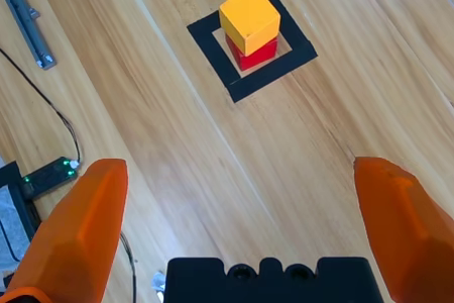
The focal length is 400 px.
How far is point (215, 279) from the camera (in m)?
0.08
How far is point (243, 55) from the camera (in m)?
0.38
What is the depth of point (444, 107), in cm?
40.2
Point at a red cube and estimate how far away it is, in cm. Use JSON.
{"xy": [267, 51], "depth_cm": 39.8}
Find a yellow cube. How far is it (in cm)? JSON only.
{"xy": [249, 19], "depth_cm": 34.3}
